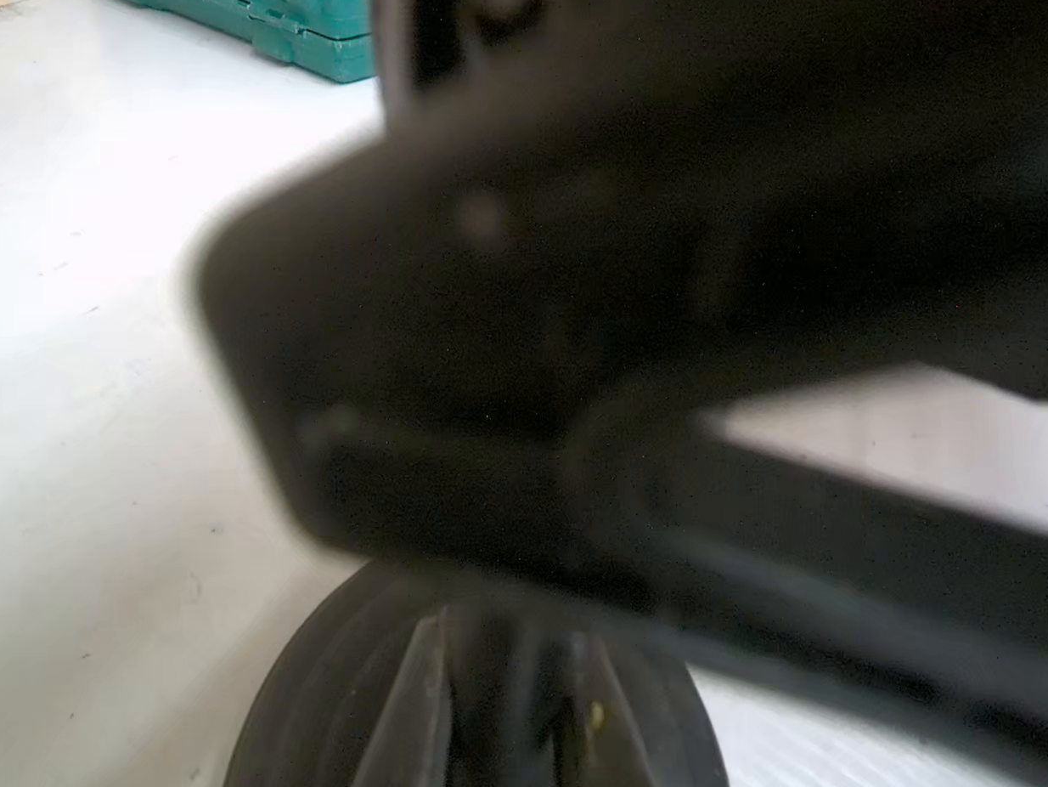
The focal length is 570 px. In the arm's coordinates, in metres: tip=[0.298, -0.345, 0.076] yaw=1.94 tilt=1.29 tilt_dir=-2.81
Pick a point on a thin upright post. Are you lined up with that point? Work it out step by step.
Thin upright post: pixel (491, 696)
Where the gripper would land if lowered straight down: (478, 748)
Gap right in the picture ≈ -0.005 m, after correcting for the viewing angle (in raw pixels, the point is right of the landing spot)
Gap up in the picture ≈ -0.012 m, after correcting for the viewing angle (in raw pixels, the point is above the landing spot)
Picture right, in the arm's axes = (cos(yaw), sin(yaw)) = (cos(1.94), sin(1.94)) = (-0.361, 0.933)
Picture up, in the arm's axes = (-sin(yaw), cos(yaw)) = (-0.933, -0.361)
Move = gap right × picture right + gap up × picture up = -0.005 × (-0.361, 0.933) + (-0.012) × (-0.933, -0.361) = (0.013, 0.000) m
New position = tip + move = (0.298, -0.345) + (0.013, 0.000) = (0.311, -0.345) m
Length of the move = √(0.013² + 0.000²) = 0.013 m
Lined up (within 0.02 m)? 0.013 < 0.02, so yes
